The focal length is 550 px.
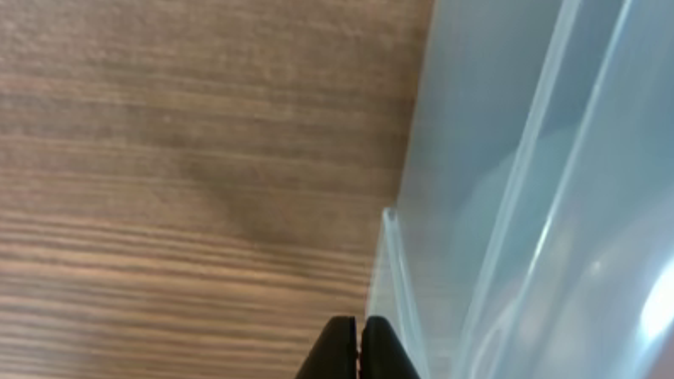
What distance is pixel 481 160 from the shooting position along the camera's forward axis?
0.189 meters

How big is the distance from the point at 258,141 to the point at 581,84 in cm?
11.0

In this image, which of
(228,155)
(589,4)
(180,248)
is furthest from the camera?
(180,248)

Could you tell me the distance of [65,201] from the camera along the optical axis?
0.198 meters

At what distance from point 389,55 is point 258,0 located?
0.145 feet

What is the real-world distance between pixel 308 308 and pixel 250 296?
0.025 m

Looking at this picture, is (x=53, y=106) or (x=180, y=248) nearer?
(x=53, y=106)

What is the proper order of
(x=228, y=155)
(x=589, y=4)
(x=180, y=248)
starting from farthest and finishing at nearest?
(x=180, y=248)
(x=228, y=155)
(x=589, y=4)

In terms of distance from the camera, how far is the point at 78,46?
0.168 m

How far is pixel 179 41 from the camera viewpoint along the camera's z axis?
16.9 cm

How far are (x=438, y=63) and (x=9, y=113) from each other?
0.454 ft

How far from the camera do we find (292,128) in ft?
0.616

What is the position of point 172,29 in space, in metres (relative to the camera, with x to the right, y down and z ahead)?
(-0.050, -0.049, 0.166)

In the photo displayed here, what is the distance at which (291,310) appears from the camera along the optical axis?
0.235 metres

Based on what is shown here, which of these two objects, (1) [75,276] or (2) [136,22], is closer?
(2) [136,22]

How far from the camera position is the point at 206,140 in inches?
7.41

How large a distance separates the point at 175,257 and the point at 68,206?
0.042 meters

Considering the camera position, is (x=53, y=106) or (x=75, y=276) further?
(x=75, y=276)

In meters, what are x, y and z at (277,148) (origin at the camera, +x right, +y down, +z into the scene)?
(-0.020, -0.014, 0.192)

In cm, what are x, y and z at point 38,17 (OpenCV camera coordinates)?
(-8.8, -5.0, 16.2)

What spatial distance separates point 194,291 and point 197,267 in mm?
13

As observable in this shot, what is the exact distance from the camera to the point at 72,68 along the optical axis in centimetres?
17.1

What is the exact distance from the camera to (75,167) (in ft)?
0.626
